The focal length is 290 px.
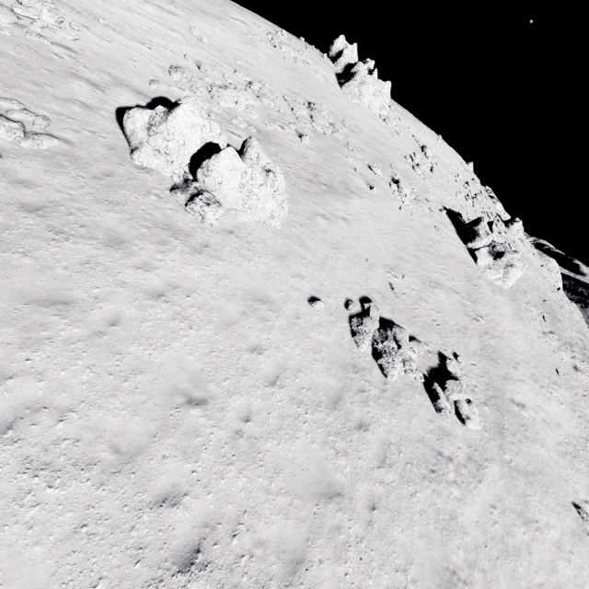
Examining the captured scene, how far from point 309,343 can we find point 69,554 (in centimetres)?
743

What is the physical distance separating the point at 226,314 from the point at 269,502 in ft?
16.7

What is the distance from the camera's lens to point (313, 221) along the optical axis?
50.4ft

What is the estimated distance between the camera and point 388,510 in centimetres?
812

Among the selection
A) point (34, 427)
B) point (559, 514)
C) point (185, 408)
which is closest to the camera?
point (34, 427)

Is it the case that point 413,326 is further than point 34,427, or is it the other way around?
point 413,326

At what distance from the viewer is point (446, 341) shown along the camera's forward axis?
15391 millimetres

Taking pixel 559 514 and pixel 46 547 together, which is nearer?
pixel 46 547

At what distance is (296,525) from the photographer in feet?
22.1

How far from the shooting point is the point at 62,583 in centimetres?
461

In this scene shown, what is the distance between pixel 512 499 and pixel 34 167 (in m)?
19.9

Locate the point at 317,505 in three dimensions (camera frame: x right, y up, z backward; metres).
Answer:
(0.58, -5.19, -7.24)

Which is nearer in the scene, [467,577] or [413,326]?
[467,577]

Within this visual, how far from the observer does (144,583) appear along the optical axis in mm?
5035

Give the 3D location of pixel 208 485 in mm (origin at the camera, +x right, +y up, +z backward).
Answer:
(-1858, -4124, -6359)

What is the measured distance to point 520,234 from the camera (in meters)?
47.5

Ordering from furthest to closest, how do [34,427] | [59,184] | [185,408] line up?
[59,184] > [185,408] > [34,427]

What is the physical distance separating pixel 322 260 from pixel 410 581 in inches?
430

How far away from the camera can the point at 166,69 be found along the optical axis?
1680cm

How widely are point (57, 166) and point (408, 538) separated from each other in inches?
599

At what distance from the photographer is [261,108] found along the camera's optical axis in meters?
19.8

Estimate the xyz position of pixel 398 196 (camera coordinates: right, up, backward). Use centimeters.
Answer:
(823, 780, -2342)

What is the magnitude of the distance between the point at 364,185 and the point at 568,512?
2035 cm
